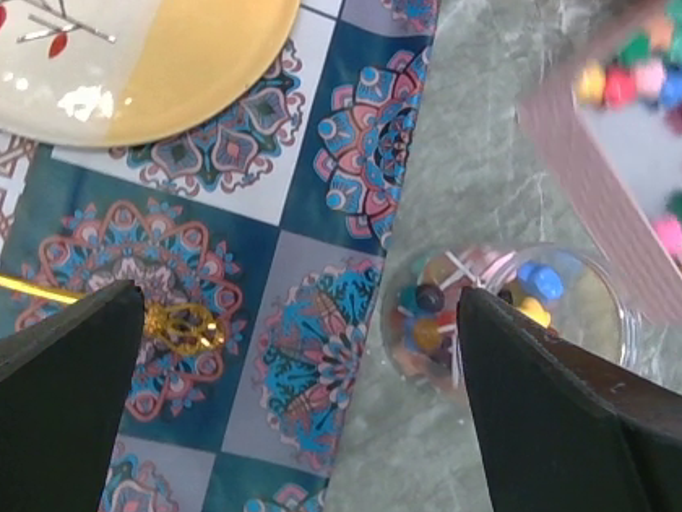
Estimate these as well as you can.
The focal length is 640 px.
The open pink tin at [603, 181] lies at roughly 35.5 cm from the camera.
The lateral correction needed for the open pink tin at [603, 181] is to the right.
